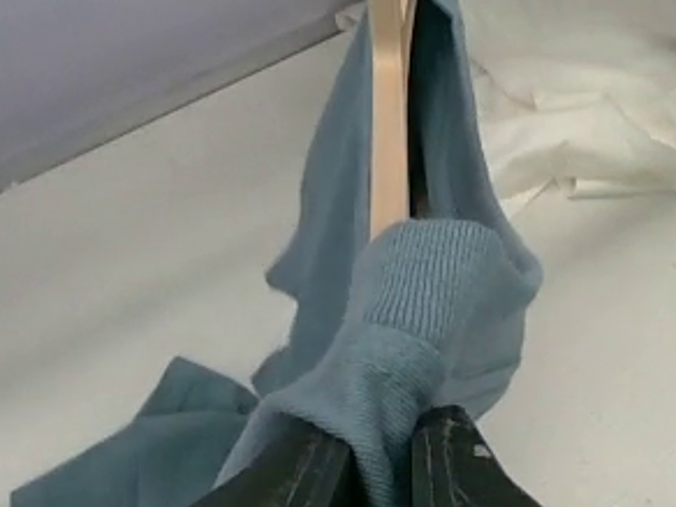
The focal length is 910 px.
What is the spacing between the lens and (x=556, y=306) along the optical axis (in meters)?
0.695

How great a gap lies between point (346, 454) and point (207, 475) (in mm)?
451

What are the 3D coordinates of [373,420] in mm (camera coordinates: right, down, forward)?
(5, 22, 119)

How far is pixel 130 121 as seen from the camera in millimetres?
778

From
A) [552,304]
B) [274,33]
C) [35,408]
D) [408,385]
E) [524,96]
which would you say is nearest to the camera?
[408,385]

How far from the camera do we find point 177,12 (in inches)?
29.67

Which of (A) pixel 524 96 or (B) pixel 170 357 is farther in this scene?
(A) pixel 524 96

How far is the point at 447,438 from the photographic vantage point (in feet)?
0.385

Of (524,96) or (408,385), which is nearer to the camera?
(408,385)

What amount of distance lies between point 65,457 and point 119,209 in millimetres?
203

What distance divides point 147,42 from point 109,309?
0.734 ft

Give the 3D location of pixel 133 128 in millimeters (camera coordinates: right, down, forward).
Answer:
(-167, -102, 774)

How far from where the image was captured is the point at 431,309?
0.419 ft

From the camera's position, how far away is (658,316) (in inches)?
27.32

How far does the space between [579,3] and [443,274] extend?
0.684 metres

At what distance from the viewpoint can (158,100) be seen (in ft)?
2.593

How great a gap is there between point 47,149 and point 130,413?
0.245 m

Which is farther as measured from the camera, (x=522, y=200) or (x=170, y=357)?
(x=522, y=200)

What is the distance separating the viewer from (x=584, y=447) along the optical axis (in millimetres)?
635

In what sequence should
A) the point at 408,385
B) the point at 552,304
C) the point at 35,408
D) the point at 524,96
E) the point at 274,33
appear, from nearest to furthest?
the point at 408,385 < the point at 35,408 < the point at 552,304 < the point at 524,96 < the point at 274,33

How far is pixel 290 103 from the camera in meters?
0.793

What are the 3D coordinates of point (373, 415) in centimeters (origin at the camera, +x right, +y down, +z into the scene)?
(0.5, 2.1, 11.9)
